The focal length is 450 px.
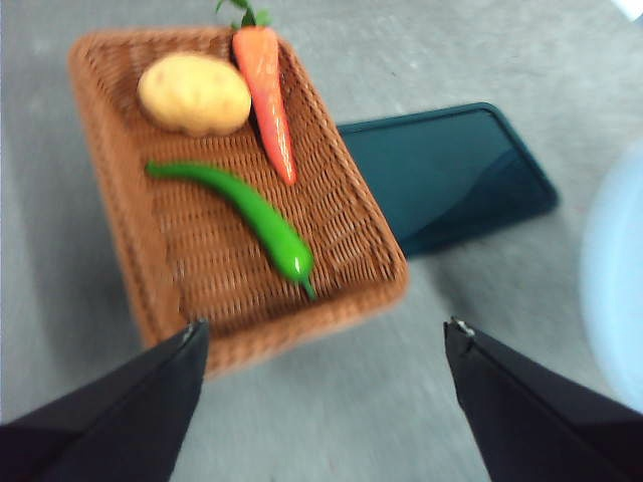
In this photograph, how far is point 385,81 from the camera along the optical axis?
55.2 cm

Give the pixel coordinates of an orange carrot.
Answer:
(268, 84)

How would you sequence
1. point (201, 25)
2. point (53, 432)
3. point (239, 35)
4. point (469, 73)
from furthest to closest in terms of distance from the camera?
point (469, 73) > point (201, 25) > point (239, 35) > point (53, 432)

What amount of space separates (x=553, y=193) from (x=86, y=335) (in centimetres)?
49.1

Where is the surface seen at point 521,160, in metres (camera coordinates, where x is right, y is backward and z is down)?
(0.230, -0.546, -0.097)

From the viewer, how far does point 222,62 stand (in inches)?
15.86

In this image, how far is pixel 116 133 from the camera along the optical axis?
1.181 ft

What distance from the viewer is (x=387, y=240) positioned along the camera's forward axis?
1.190 feet

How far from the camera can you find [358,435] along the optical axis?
1.135 ft

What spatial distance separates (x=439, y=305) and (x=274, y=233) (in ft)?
0.56

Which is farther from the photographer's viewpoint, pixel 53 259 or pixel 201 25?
pixel 201 25

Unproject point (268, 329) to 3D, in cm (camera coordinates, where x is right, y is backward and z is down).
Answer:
(-4.0, -30.2, 5.9)

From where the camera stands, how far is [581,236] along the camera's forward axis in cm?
51.5

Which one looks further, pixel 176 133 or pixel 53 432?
pixel 176 133

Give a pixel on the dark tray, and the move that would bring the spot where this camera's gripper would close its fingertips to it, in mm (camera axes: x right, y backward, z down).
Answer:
(442, 176), offset (123, -364, -98)

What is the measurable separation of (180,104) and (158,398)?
1.074 feet

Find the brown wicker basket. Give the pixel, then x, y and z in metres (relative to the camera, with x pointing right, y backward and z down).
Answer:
(112, 211), at (-0.146, -0.308, -0.020)

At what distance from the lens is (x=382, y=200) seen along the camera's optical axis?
456 millimetres

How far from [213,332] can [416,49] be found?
18.18 inches

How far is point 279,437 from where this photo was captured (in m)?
0.33

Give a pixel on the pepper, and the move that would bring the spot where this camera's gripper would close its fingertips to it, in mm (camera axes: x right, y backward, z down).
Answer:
(252,213), offset (-61, -234, -50)
